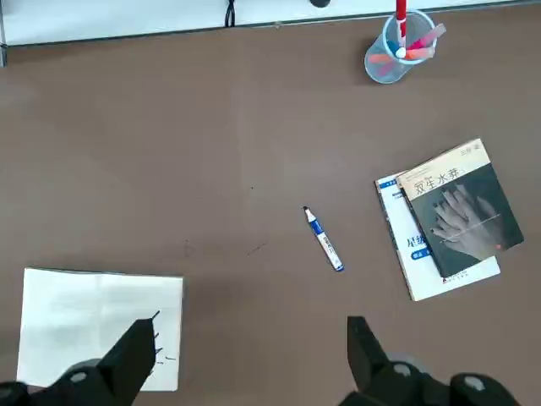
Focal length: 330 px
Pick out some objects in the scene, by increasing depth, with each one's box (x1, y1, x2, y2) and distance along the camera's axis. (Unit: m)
- pink highlighter: [407, 24, 446, 50]; 0.518 m
- red and white pen: [396, 0, 407, 58]; 0.518 m
- blue plastic cup: [364, 10, 437, 84]; 0.540 m
- dark green book: [398, 139, 523, 277]; 0.596 m
- open white notebook: [17, 268, 183, 391]; 0.597 m
- blue and white marker: [303, 206, 344, 272]; 0.608 m
- white and blue book: [376, 173, 500, 301]; 0.613 m

